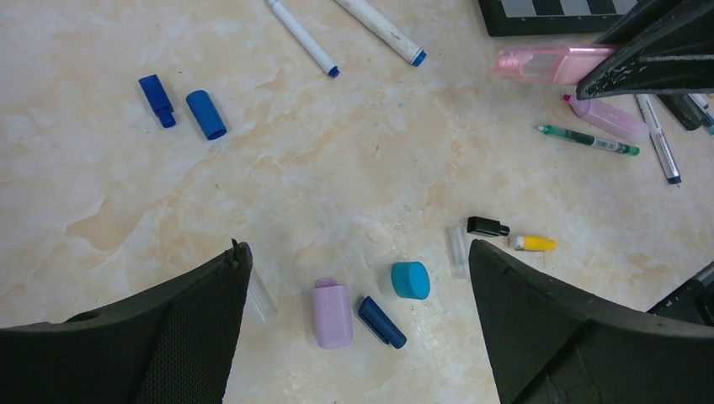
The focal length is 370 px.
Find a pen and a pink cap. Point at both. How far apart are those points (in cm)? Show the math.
Pen: at (568, 135), depth ≈ 33.9 cm
Pink cap: at (331, 294), depth ≈ 23.7 cm
Gap in the image plane ≈ 24.6 cm
Depth gap = 33.9 - 23.7 = 10.2 cm
Distance = √(gap in the image plane² + depth gap²) = √(24.6² + 10.2²) = 26.6 cm
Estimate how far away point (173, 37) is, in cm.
25.8
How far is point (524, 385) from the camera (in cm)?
9.8
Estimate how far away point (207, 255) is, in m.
0.237
